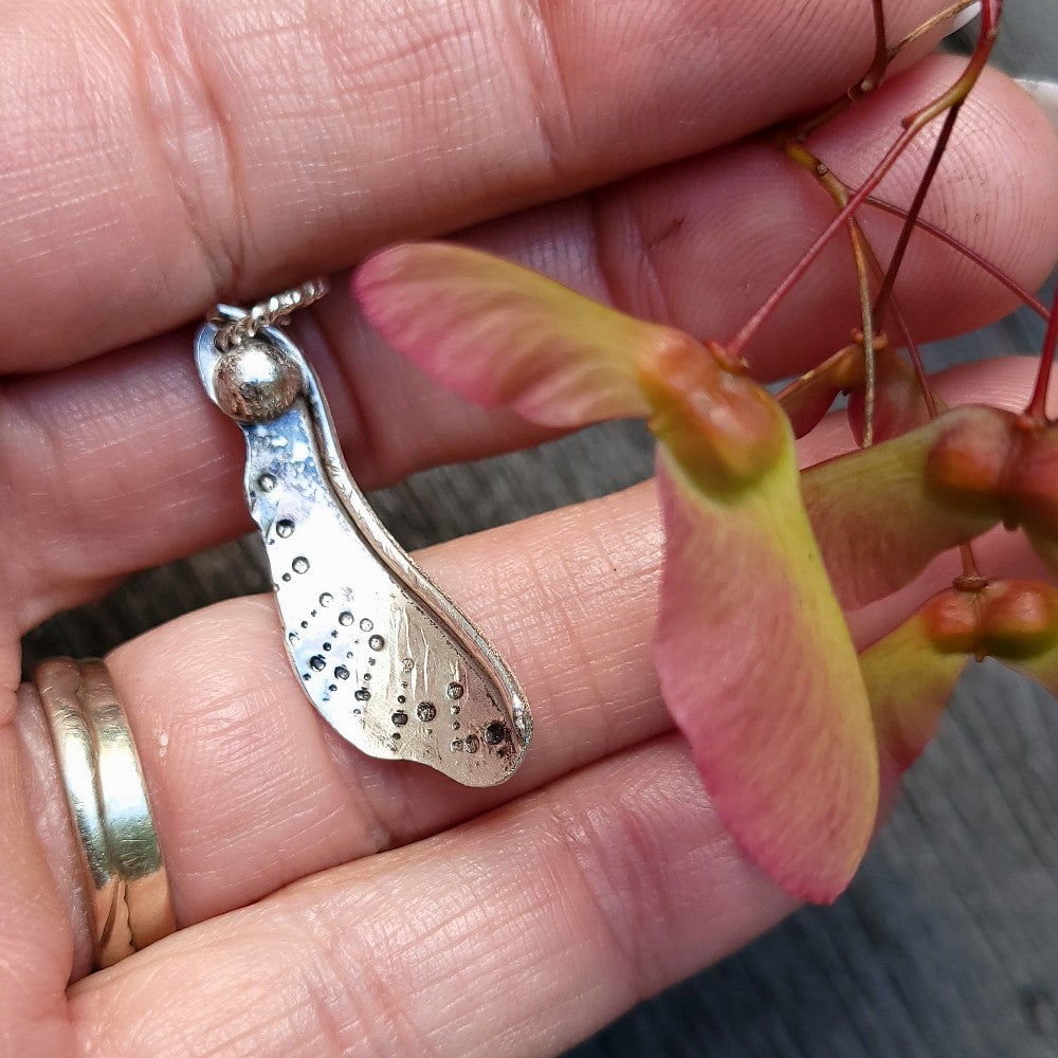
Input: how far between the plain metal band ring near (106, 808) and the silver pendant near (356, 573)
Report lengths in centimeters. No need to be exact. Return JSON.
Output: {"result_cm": 2}
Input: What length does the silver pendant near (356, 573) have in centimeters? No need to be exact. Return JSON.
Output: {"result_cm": 3}
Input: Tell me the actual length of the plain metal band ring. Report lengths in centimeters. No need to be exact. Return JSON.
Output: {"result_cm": 2}
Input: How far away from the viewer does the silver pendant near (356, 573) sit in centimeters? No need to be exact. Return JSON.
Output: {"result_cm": 10}
